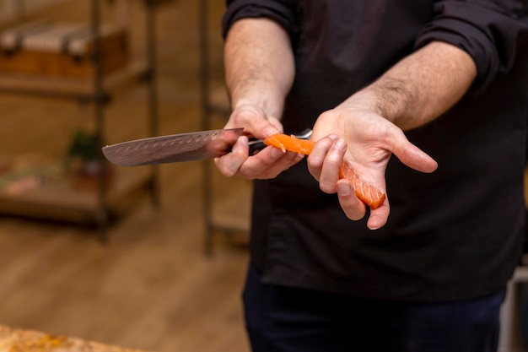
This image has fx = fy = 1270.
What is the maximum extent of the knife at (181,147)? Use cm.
28.9 centimetres.
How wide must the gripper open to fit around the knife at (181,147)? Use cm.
Something like 3.8 centimetres.
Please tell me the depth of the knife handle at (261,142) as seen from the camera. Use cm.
Estimated at 185.8 centimetres.
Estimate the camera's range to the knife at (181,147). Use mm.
The knife at (181,147) sits about 1793 millimetres away.
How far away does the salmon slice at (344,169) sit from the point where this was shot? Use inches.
68.2 inches from the camera.
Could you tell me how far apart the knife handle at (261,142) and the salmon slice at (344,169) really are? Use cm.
Roughly 17.4 centimetres in a straight line.
